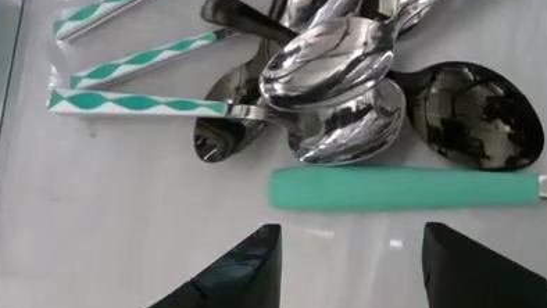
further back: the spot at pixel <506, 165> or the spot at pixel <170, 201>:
The spot at pixel <170, 201>.
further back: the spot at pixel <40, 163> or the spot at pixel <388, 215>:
The spot at pixel <40, 163>.
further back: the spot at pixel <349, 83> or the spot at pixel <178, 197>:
The spot at pixel <178, 197>.
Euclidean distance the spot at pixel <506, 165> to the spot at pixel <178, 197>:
15.5 cm.
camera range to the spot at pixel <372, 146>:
17.6 cm.
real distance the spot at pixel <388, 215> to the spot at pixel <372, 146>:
3.2 cm.
